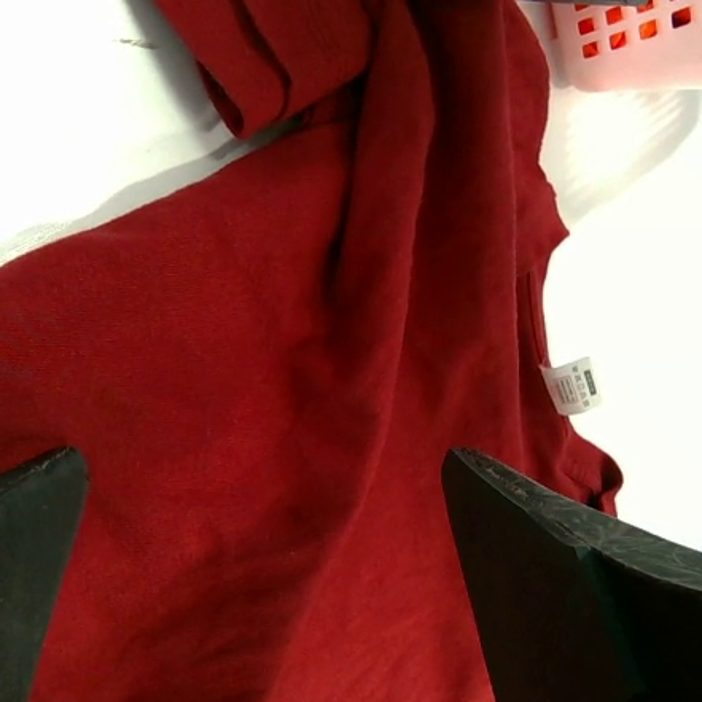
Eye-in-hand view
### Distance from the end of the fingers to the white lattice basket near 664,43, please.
approximately 25.9 cm

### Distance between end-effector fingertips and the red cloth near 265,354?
approximately 4.1 cm

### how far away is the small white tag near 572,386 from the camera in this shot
approximately 27.8 cm

